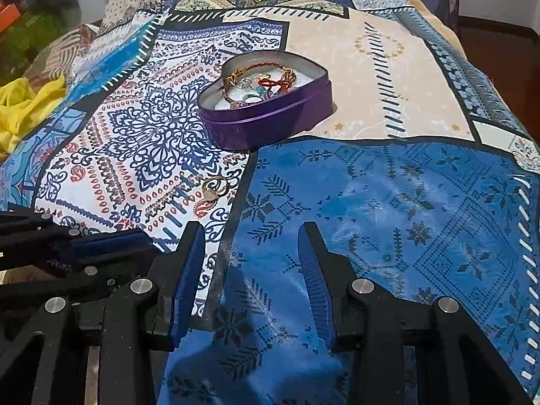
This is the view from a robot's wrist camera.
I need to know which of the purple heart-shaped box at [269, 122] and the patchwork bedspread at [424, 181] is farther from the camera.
My answer is the purple heart-shaped box.
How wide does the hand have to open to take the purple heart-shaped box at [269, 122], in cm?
Around 9.6 centimeters across.
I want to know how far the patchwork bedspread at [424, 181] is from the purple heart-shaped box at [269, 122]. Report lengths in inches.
Just about 4.3 inches.
